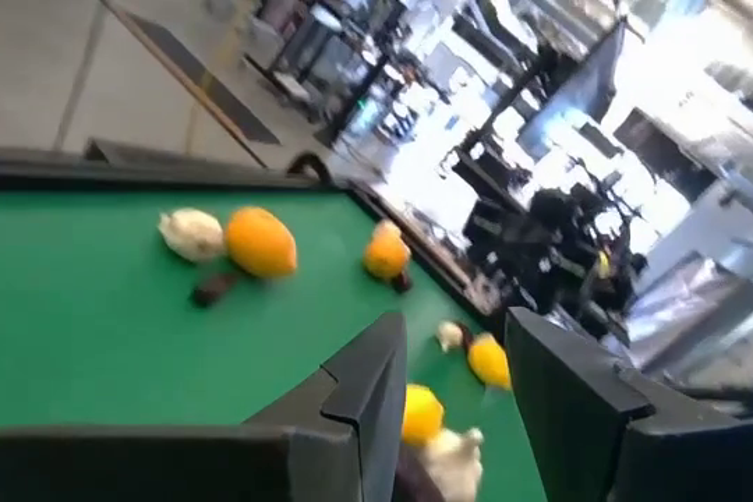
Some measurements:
> With the picture turned half a revolution, where would the gripper lie relative to the yellow fruit @ (260, 239), left or right?
left
> Would the left arm have the shorter reach to the garlic bulb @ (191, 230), if arms stood at the photo's left and right edges?
yes
> Sharing only one half of the picture, left or right, which half would mostly leave out the yellow fruit @ (260, 239)?
right
